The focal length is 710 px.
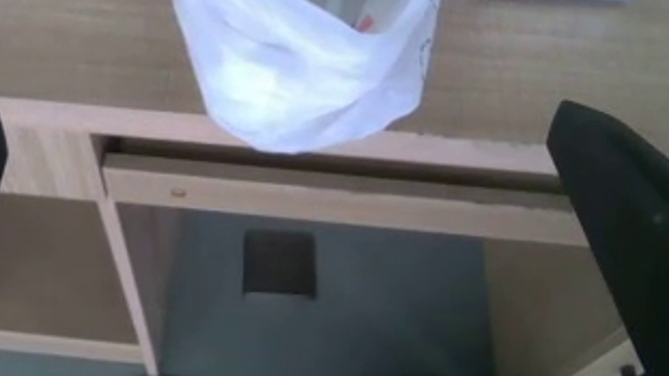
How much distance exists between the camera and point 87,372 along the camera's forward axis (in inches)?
39.62

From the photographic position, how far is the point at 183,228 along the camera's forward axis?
45.37 inches

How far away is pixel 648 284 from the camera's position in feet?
0.361

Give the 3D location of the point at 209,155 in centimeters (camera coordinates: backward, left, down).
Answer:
(-51.7, 9.4, -2.4)

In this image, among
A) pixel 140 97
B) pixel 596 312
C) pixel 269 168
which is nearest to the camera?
pixel 140 97

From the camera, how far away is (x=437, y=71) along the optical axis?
45.3 centimetres

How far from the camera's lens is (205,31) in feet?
1.130

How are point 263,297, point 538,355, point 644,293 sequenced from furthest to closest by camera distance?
1. point 263,297
2. point 538,355
3. point 644,293

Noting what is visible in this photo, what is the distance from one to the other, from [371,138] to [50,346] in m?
0.731

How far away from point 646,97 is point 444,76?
124 mm

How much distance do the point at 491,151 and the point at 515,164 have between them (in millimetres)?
19

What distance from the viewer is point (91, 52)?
0.418 metres

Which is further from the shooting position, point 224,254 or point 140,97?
point 224,254

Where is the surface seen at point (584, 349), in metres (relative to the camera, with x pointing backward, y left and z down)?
(-0.845, -0.267, 0.177)

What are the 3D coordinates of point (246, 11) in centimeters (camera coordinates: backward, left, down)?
(-32.4, 4.2, -8.2)

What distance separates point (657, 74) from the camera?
0.481 meters

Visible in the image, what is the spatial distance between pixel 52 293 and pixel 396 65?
71.8cm

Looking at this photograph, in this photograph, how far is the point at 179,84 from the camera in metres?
0.415

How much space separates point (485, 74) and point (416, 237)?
771mm

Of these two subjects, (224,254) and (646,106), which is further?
(224,254)

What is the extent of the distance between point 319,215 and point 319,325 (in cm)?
59.4

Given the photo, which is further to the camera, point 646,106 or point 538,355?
point 538,355

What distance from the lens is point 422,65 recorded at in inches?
16.15
